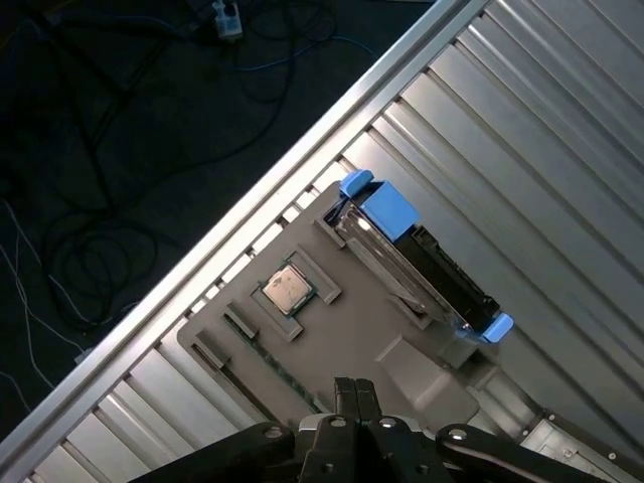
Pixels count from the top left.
[INFO] the disk at [418, 264] observed depth: 8 inches.
[INFO] range to the processor chip at [290, 288]: 14 inches.
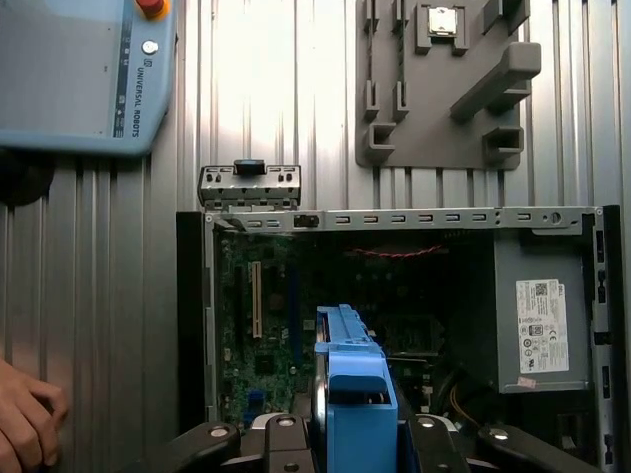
[INFO] the disk at [355, 383] observed depth: 5 inches.
[INFO] range to the bracket at [248, 183]: 14 inches.
